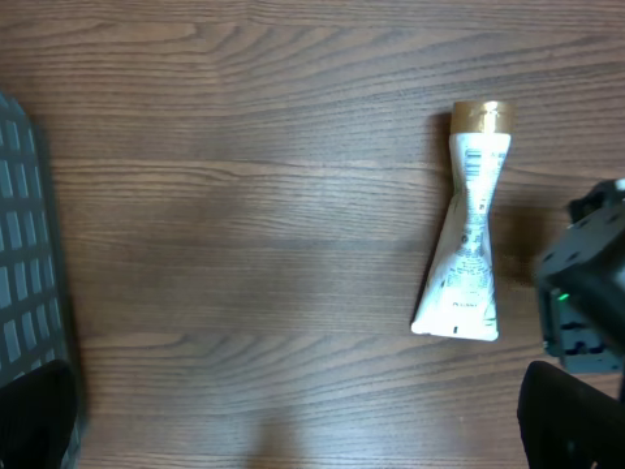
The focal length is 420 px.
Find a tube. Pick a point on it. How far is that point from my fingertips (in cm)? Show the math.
Where the fingertips would meet: at (286, 385), depth ≈ 9.5 cm
Tube: at (455, 312), depth ≈ 37.7 cm
Ahead = object depth − fingertip depth = 37.7 − 9.5 = 28.2 cm
Right of the fingertips ≈ 14.7 cm
Down from the fingertips ≈ 3.4 cm
Total distance = √(ahead² + right² + down²) = √(28.2² + 14.7² + 3.4²) = 32.0 cm
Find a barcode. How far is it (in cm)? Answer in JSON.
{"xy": [473, 154], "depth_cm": 33.7}
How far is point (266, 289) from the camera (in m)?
0.400
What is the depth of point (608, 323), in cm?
20.5
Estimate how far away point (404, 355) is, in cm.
40.5
